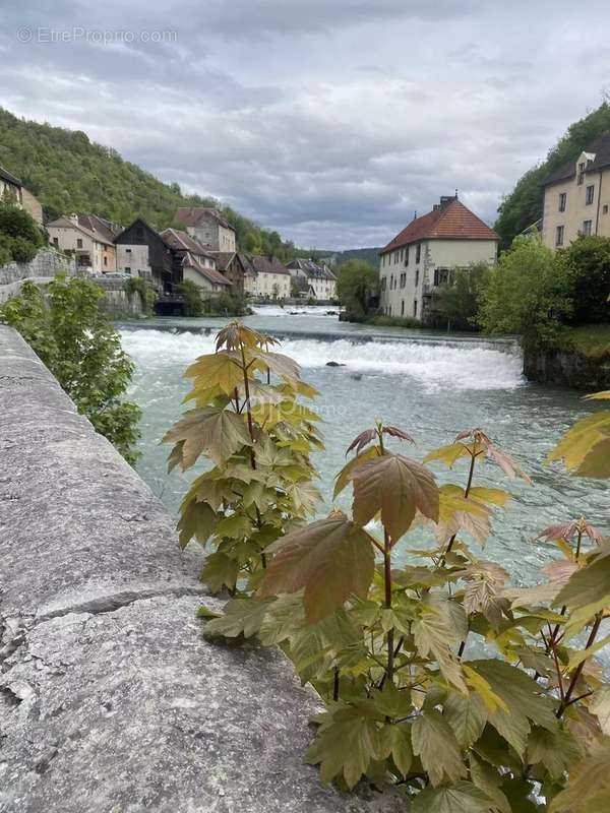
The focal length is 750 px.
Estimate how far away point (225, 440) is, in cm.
121.9
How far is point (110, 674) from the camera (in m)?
1.151
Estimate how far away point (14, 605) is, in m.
1.214
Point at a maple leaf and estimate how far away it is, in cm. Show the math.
Position in the image: (321, 565)
Endpoints: (261, 584), (372, 548)
Size in pixels = sqrt((372 - 261)^2 + (584 - 548)^2) = 117 px
Real size: about 16.7 cm
Distance = focal length * real size / size in pixels = 750 * 16.7 / 117 = 107.1 cm
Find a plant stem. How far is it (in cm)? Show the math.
Position in the image: (387, 600)
Endpoints: (385, 530), (391, 681)
Size in pixels = sqrt((391 - 385)^2 + (681 - 530)^2) = 151 px
Real size: about 22.4 cm
Distance = focal length * real size / size in pixels = 750 * 22.4 / 151 = 111.3 cm
